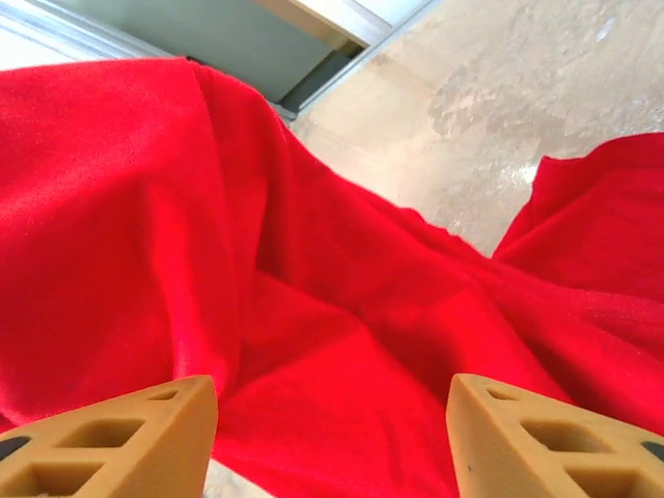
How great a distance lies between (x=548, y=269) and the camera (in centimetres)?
26.0

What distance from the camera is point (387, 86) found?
1.761ft

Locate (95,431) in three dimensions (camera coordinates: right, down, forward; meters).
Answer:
(-0.042, 0.033, 0.072)

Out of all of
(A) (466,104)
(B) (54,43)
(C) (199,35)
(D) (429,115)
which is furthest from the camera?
(C) (199,35)

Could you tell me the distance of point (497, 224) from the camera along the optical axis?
31.7 centimetres

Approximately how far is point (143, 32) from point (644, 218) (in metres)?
3.726

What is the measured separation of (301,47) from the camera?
9.904ft

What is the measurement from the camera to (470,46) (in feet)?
1.342

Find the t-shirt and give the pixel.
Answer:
[312, 279]

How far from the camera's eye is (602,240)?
0.783 ft

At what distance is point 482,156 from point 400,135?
0.465 ft

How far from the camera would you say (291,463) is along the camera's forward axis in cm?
14.6

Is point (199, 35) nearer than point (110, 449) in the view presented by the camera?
No

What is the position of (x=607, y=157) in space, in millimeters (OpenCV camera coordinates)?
(167, -54, 243)

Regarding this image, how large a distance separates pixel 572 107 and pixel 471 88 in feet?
0.391

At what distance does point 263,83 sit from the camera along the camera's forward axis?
3.521 metres

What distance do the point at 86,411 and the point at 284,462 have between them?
9.1 centimetres

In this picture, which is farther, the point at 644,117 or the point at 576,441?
the point at 644,117
